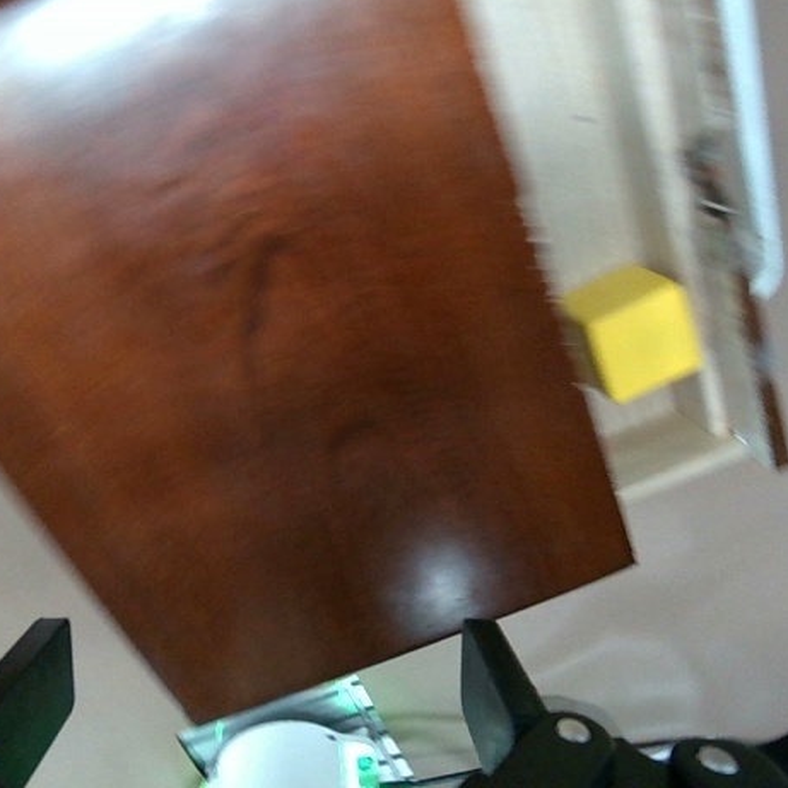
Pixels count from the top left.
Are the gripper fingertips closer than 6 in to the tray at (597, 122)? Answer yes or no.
no
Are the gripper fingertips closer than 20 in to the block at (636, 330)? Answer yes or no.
yes
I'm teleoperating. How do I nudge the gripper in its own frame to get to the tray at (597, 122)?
right by 6.1 in / up by 7.1 in / forward by 7.2 in
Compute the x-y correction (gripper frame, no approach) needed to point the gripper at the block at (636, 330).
right by 7.0 in / up by 2.9 in
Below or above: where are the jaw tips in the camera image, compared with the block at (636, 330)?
below
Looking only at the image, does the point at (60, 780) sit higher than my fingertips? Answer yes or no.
no
